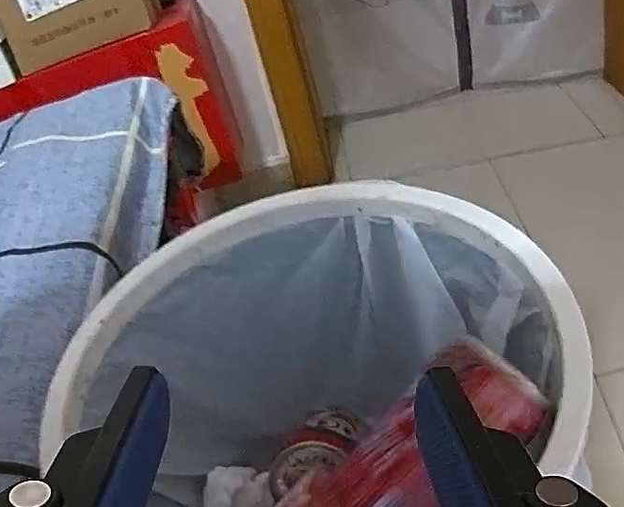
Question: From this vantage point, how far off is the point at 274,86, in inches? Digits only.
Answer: 43

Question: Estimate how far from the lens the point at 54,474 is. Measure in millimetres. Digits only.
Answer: 81

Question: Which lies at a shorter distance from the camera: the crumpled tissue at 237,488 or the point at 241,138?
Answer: crumpled tissue at 237,488

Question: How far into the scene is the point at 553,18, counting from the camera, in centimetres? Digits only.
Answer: 127

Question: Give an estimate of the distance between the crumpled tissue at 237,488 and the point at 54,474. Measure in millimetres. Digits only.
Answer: 243

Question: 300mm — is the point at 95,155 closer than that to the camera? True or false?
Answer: false

